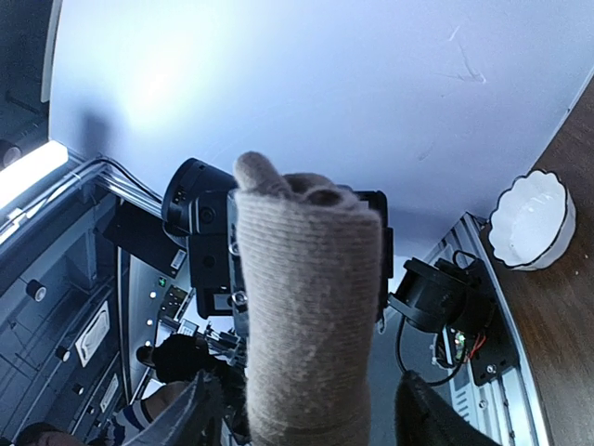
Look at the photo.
* **point (482, 268) or point (419, 174) nearer camera:** point (482, 268)
* **depth at point (84, 221) (cm):** 332
* **distance camera to point (409, 65) (cm):** 42
* **range to point (204, 115) (cm):** 52
* **lens-to-point (43, 86) distance (cm):** 148
* **spatial distance point (204, 115) to point (482, 268) (cm):** 53
* **point (217, 224) depth value (cm):** 14
